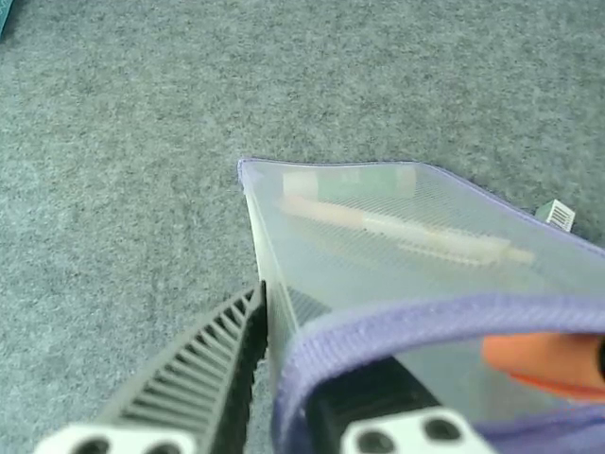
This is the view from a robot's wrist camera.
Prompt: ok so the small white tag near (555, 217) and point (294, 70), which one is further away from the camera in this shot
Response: point (294, 70)

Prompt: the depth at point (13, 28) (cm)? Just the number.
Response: 33.9

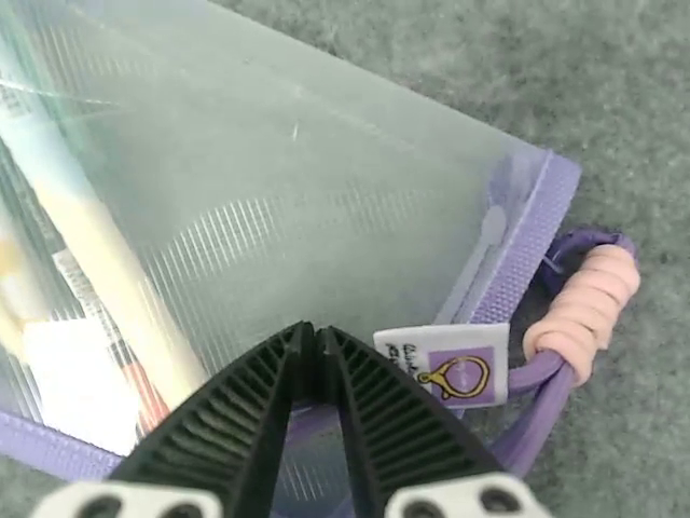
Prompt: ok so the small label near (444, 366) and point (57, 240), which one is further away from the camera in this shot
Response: point (57, 240)

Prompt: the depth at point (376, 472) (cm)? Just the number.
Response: 8.2

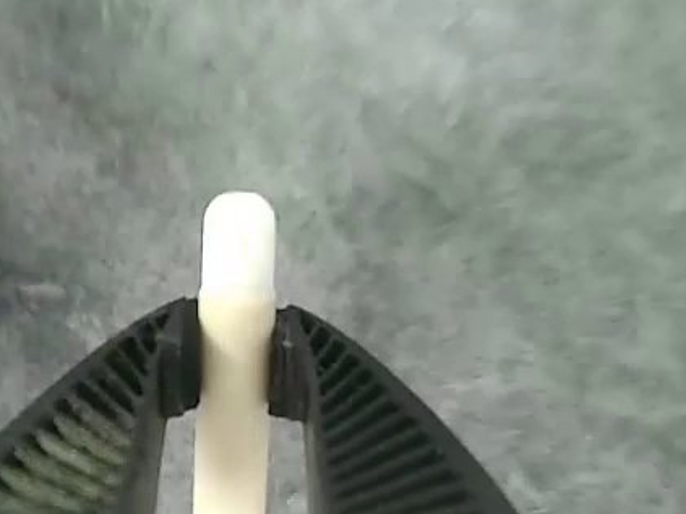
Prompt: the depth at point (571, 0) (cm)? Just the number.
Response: 17.2

